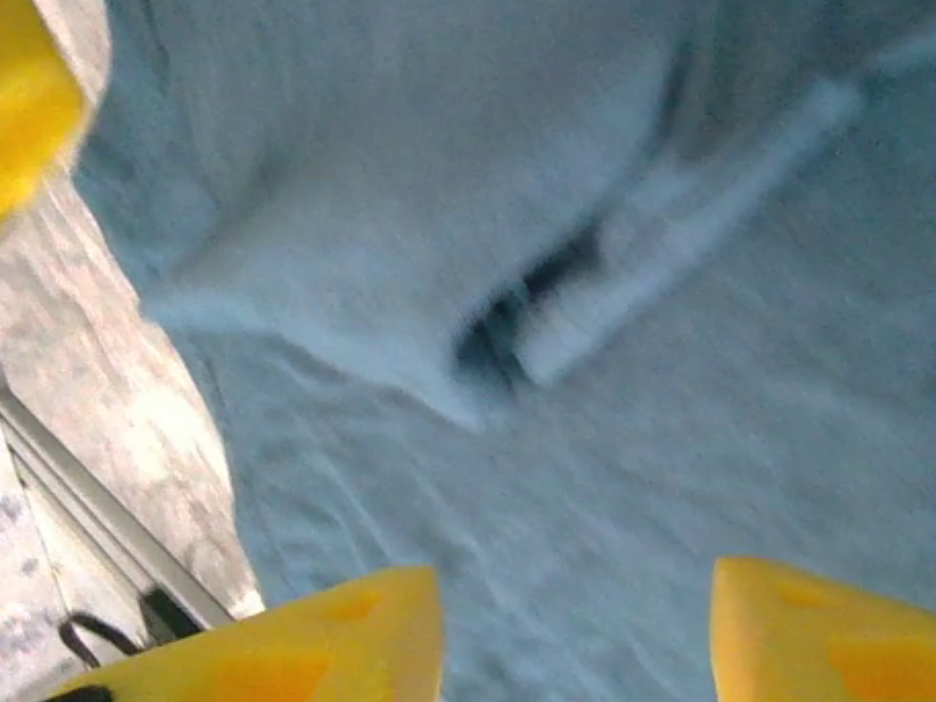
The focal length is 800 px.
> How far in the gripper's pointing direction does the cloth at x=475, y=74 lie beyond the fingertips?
about 7.3 cm
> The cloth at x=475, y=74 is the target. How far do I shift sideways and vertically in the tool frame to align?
left 1.7 cm; up 4.7 cm
